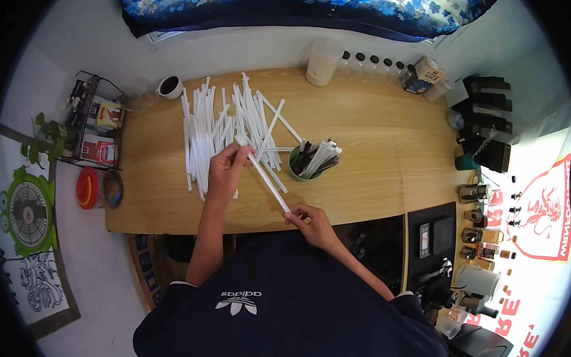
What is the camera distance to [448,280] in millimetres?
517

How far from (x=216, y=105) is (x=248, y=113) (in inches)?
4.82

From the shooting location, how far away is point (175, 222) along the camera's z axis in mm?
541

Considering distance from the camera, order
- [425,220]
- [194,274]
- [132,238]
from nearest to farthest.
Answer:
[194,274]
[425,220]
[132,238]

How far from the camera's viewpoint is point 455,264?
53.7 centimetres

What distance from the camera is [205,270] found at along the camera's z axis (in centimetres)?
33.6

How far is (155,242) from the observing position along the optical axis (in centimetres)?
77.5

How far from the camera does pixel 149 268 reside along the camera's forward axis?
2.257 feet

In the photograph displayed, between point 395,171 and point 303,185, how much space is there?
32.4cm

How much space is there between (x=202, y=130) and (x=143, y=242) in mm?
617

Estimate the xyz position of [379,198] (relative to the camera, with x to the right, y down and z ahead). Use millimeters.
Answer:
(306, 62, 574)

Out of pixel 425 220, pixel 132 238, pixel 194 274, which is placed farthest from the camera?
pixel 132 238

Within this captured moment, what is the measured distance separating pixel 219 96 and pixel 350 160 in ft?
1.587

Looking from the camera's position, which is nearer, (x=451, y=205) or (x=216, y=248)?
(x=216, y=248)

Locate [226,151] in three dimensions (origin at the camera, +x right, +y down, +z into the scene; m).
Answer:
(-0.116, -0.053, 0.368)

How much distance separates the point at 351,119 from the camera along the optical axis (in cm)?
59.6

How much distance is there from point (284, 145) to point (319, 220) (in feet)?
0.859

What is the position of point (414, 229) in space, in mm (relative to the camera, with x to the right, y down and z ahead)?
(451, 173, 547)

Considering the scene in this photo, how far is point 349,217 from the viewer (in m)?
0.573

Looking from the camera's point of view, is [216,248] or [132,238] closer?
[216,248]

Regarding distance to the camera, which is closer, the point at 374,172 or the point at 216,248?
the point at 216,248

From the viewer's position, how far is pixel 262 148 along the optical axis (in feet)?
1.827

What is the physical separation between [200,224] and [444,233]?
0.791 meters
